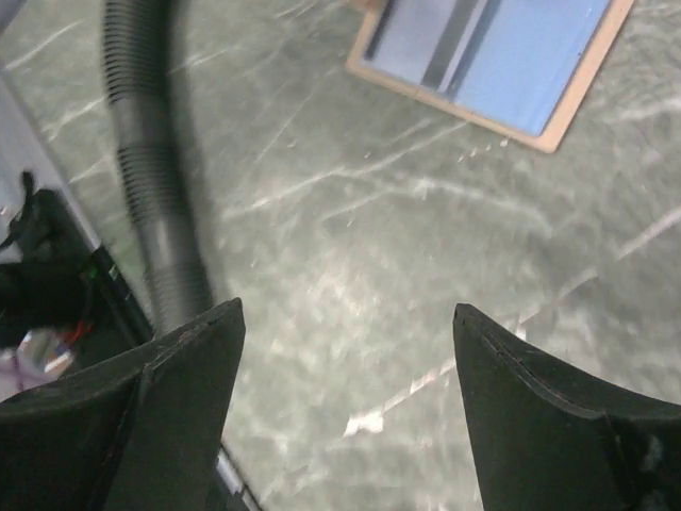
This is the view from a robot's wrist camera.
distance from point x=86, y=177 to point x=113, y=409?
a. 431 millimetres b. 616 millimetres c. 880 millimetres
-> a
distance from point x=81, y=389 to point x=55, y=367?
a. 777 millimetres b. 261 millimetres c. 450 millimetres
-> c
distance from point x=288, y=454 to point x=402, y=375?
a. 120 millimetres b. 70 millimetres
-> a
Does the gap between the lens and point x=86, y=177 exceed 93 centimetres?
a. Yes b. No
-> b
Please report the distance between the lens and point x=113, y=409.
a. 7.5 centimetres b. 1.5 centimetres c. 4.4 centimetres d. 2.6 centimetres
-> a
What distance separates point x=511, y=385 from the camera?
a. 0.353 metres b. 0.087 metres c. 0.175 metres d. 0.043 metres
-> b
